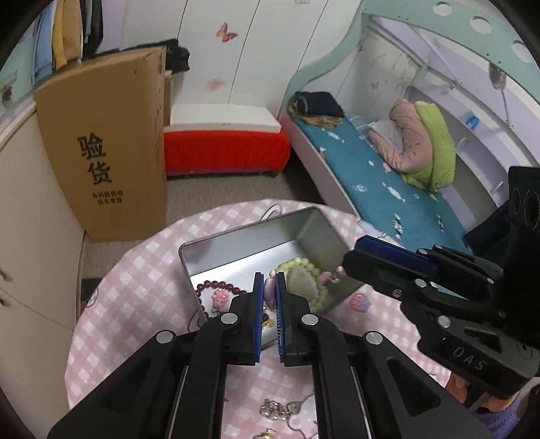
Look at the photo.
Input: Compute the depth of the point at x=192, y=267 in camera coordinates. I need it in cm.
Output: 18.6cm
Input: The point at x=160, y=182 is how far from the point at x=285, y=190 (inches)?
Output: 33.3in
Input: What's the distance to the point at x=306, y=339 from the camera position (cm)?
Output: 7.2cm
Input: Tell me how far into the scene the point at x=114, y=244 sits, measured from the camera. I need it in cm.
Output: 86.0cm
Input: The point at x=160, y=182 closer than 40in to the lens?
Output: yes
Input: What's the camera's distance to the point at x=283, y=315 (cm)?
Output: 8.3cm
